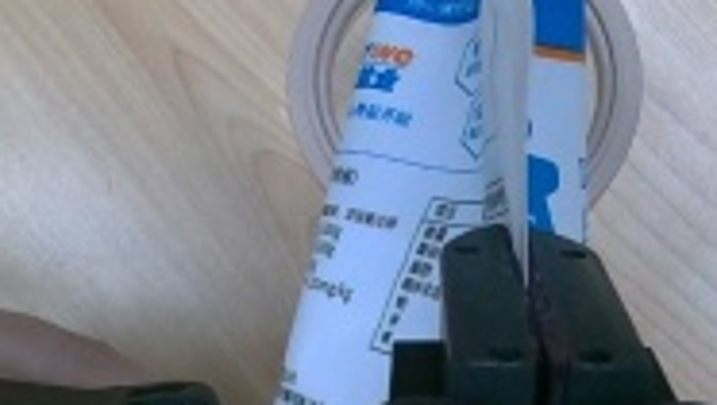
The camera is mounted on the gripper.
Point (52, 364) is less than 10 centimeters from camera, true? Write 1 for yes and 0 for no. 0
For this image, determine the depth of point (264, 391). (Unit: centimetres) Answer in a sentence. The camera sees point (264, 391) at a depth of 27 centimeters.
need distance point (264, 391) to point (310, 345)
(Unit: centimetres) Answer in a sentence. The distance of point (264, 391) from point (310, 345) is about 13 centimeters.
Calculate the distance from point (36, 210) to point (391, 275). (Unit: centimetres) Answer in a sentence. Measured point to point, point (36, 210) and point (391, 275) are 19 centimeters apart.
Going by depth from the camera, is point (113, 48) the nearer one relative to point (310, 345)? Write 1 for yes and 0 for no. 0
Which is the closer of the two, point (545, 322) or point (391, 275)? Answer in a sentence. Checking point (545, 322) against point (391, 275), the one with less depth is point (545, 322).
